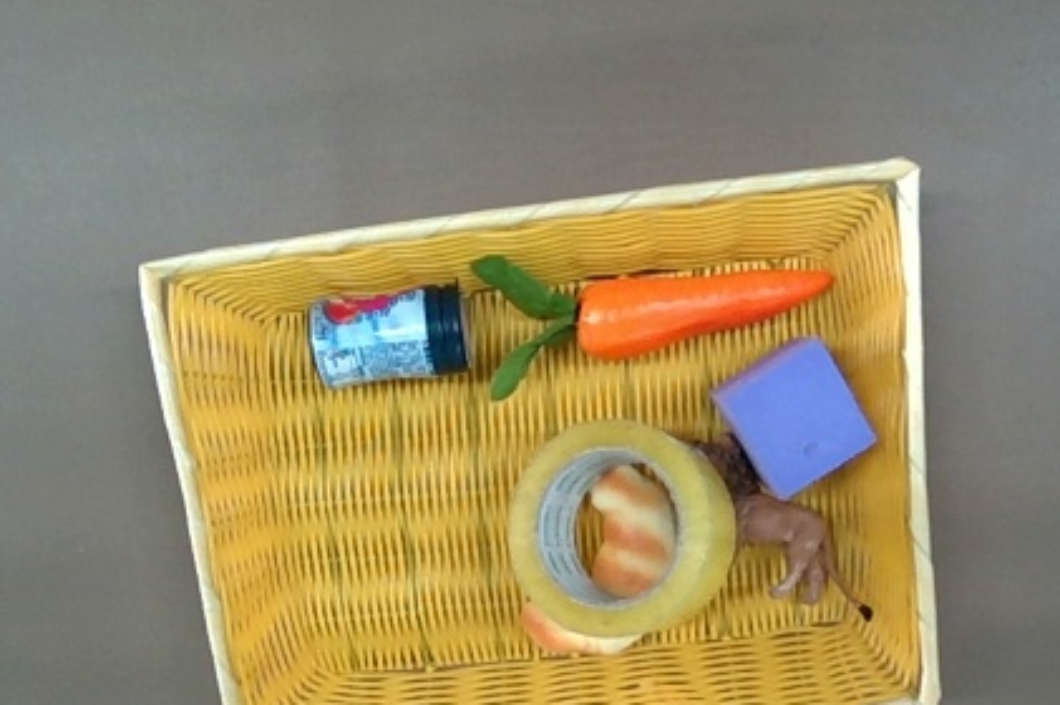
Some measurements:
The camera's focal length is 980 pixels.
* **the tape near (545, 560) grasp width:** 116 mm
* **nearer to lens (the yellow basket / the purple cube):** the purple cube
* **lens-to-tape near (545, 560) distance:** 507 mm
* **breadth of the purple cube:** 61 mm
